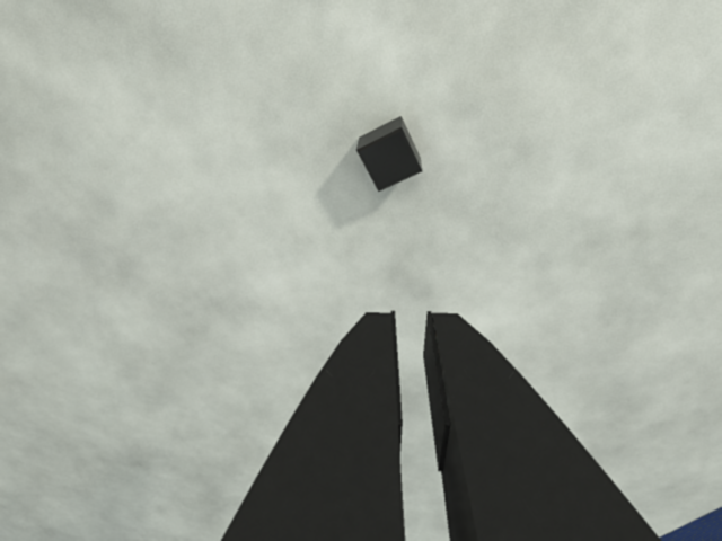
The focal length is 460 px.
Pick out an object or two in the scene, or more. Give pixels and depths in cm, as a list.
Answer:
- block (389, 154): 23.1 cm

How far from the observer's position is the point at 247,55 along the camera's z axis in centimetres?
23.4

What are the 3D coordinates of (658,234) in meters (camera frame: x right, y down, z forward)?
(0.177, -0.021, 0.272)

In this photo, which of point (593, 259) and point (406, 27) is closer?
point (406, 27)

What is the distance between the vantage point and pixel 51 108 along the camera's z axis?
0.255 metres

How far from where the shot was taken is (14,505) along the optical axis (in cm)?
48.1

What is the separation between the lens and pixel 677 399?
34.1 cm

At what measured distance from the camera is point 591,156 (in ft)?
0.821

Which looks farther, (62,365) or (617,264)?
(62,365)

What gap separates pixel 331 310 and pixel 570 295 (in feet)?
0.522

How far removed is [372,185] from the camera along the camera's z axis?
26.7cm

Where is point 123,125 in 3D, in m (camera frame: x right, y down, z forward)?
(-0.134, -0.082, 0.258)

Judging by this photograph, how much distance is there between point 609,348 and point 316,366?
211 millimetres

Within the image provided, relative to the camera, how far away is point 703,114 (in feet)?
0.772

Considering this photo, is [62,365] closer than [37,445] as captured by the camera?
Yes

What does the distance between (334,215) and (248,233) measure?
57 millimetres

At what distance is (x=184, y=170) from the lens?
27.0 centimetres

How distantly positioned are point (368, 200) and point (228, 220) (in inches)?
3.50
